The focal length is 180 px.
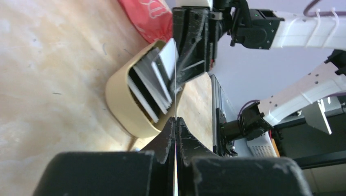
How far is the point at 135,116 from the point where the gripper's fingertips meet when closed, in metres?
0.072

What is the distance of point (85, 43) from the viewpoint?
223 millimetres

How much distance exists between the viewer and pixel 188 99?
0.457m

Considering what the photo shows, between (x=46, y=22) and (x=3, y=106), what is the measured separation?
104mm

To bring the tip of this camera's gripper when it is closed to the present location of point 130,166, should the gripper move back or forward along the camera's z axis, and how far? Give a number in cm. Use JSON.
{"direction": "back", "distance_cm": 11.7}

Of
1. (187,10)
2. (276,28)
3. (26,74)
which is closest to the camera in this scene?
(26,74)

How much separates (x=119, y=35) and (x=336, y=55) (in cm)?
46.8

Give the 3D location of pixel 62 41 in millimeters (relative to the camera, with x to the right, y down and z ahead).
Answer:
(-127, -64, 196)

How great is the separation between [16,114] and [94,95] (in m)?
0.079

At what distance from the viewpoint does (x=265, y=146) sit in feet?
2.683

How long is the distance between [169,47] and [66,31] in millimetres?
124

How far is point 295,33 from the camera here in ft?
1.059

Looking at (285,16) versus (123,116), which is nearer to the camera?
(123,116)

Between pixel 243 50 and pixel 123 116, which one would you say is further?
pixel 243 50

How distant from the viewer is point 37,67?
0.163 meters

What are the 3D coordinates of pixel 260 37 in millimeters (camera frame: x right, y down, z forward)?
(154, -110, 320)

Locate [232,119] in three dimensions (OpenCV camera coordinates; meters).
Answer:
(0.256, 0.099, 0.799)

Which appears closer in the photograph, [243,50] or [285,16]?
[285,16]

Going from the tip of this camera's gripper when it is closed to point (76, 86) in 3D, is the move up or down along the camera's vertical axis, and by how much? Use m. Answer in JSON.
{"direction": "up", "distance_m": 0.032}

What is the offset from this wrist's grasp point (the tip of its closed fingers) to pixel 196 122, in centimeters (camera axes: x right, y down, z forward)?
(5.2, 4.3, 29.8)

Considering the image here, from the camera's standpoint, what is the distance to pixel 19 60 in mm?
153

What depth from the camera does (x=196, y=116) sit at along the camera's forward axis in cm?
46.1

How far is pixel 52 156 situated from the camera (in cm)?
14.9

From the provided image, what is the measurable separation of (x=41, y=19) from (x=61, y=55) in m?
0.041

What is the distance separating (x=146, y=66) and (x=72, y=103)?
0.381 ft

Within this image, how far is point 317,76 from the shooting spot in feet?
1.338

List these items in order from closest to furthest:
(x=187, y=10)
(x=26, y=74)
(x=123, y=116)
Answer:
(x=26, y=74) < (x=123, y=116) < (x=187, y=10)
